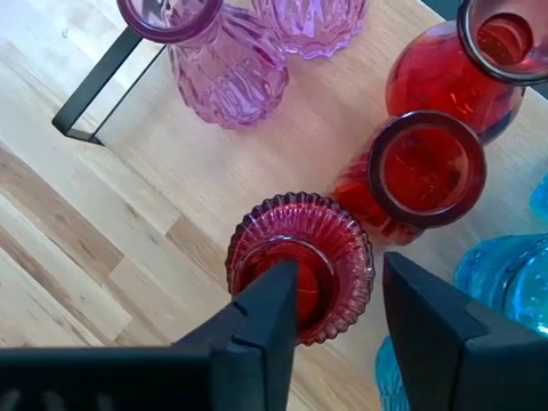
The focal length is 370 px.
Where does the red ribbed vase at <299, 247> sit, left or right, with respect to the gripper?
Left
